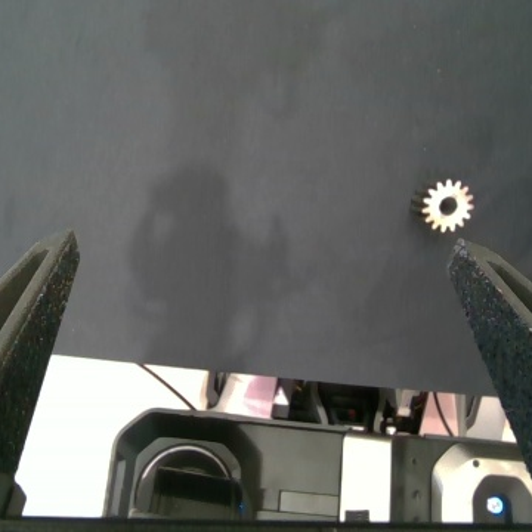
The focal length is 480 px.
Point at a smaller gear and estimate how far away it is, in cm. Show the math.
Position in the image: (442, 204)
Endpoints: (423, 218), (467, 193)
Span in pixels = sqrt((467 - 423)^2 + (218 - 193)^2) = 51 px
Physical span: about 3.9 cm
Distance = focal length * physical span / span in pixels = 480 * 3.9 / 51 = 36.7 cm
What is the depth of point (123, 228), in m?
0.405
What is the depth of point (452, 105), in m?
0.394
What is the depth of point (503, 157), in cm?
40.5
